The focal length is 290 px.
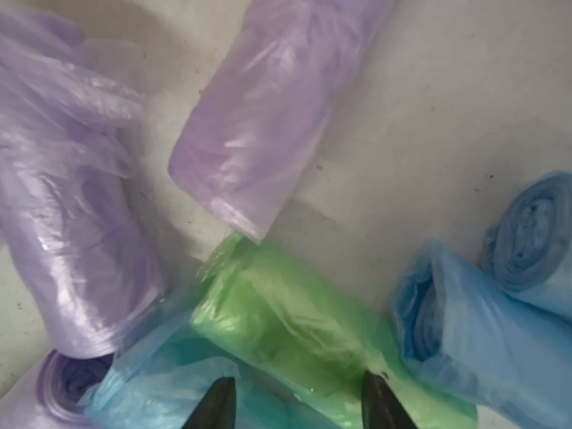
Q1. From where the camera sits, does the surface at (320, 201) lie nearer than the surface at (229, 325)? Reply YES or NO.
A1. NO

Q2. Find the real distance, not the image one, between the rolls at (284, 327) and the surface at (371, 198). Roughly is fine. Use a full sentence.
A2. The actual distance between the rolls at (284, 327) and the surface at (371, 198) is close to 5 cm.

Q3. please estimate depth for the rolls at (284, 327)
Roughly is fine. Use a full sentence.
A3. The rolls at (284, 327) lie at roughly 9 cm from the camera.

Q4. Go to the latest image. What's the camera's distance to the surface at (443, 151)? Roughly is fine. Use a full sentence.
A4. Seen from the camera, the surface at (443, 151) lies at a depth of 11 cm.

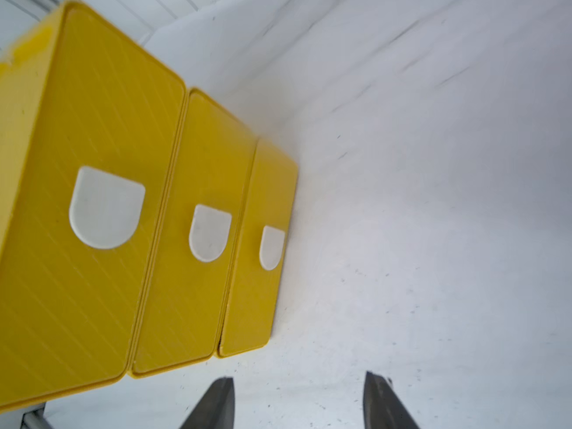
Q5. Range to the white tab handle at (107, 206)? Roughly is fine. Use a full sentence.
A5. By my estimate, the white tab handle at (107, 206) is 17 cm from the camera.

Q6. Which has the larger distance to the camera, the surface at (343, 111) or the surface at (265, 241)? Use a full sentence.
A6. Of the surface at (343, 111) and the surface at (265, 241), the one farther from the camera is the surface at (343, 111).

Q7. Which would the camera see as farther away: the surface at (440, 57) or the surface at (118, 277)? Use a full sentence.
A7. Of the surface at (440, 57) and the surface at (118, 277), the one sitting further away is the surface at (440, 57).

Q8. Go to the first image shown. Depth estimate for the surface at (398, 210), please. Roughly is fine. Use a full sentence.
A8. From where the picture was taken, the surface at (398, 210) is about 11 cm away.

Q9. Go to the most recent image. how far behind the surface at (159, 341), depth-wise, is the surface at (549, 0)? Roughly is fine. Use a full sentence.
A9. The distance from the camera to the surface at (549, 0) exceeds that to the surface at (159, 341) by 3 cm.

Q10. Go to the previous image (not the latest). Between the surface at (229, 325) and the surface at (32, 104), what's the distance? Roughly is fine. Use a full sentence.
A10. A string stretched from the surface at (229, 325) to the surface at (32, 104) would measure 8 cm.

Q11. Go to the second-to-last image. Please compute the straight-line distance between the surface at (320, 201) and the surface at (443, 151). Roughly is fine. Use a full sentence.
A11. Between the surface at (320, 201) and the surface at (443, 151), the distance is 5 cm.

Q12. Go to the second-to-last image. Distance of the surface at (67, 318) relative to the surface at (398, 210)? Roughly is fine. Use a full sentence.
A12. Measured in 3D, the distance from the surface at (398, 210) to the surface at (67, 318) is 12 cm.

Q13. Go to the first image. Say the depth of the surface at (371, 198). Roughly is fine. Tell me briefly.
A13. The surface at (371, 198) sits 11 cm from the camera.

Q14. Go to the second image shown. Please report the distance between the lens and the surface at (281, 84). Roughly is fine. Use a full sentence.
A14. The surface at (281, 84) has a depth from the camera of 38 cm.

